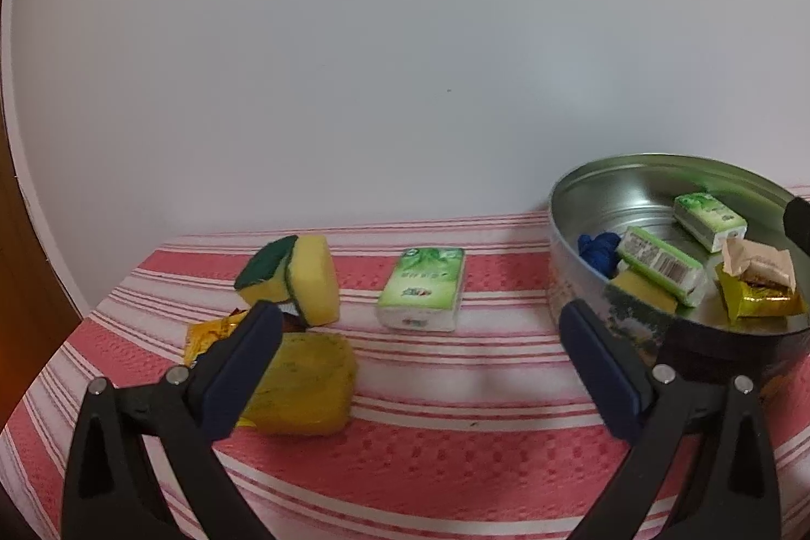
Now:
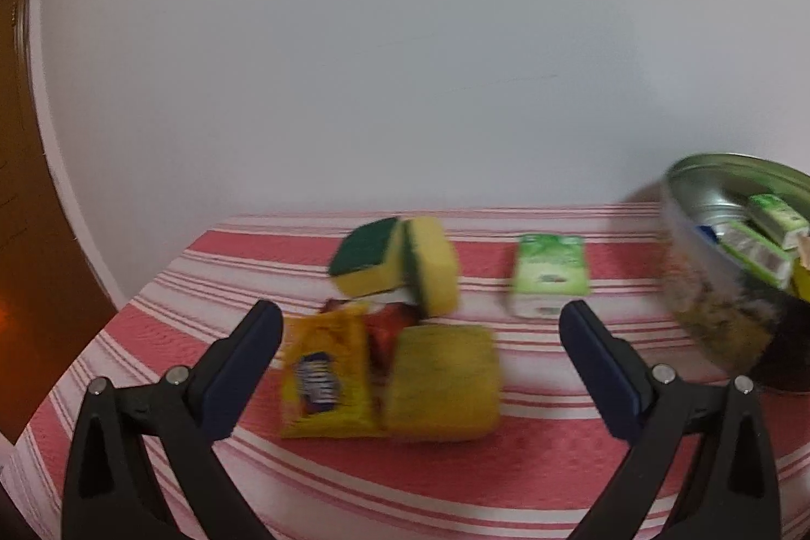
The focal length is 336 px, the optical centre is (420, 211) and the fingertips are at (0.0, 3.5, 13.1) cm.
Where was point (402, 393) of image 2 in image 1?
[262, 389]
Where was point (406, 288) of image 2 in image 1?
[293, 300]
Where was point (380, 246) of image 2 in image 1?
[274, 262]
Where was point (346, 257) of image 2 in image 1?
[249, 272]
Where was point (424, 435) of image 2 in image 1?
[277, 426]
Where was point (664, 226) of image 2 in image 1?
[549, 237]
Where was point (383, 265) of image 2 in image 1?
[272, 279]
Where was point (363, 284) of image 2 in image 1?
[260, 296]
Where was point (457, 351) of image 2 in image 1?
[312, 356]
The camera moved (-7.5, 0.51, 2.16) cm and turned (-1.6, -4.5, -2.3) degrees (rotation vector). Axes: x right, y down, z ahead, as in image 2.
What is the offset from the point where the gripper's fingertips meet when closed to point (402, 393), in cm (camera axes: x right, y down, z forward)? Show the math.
Same point in image 1: (262, 389)
Lens distortion: too large to triangulate
Depth ≈ 15.2 cm
Right of the camera ≈ -0.9 cm
Down from the camera ≈ 9.2 cm
From the fingertips = (right, down, depth) - fingertips = (-0.9, 9.2, 15.2) - (0.0, 3.5, 13.1) = (-0.9, 5.7, 2.1) cm
Would the fingertips close on that exact spot? no
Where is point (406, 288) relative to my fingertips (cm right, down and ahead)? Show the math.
Same point in image 1: (293, 300)
Lens distortion: too large to triangulate
Depth ≈ 24.1 cm
Right of the camera = (x - centre x) * depth / focal length = (406 - 420) * 24.1 / 336 = -1.0 cm
Down from the camera = (y - centre y) * depth / focal length = (288 - 211) * 24.1 / 336 = 5.5 cm
From the fingertips = (right, down, depth) - fingertips = (-1.0, 5.5, 24.1) - (0.0, 3.5, 13.1) = (-1.0, 2.0, 11.0) cm
Would the fingertips close on that exact spot? no
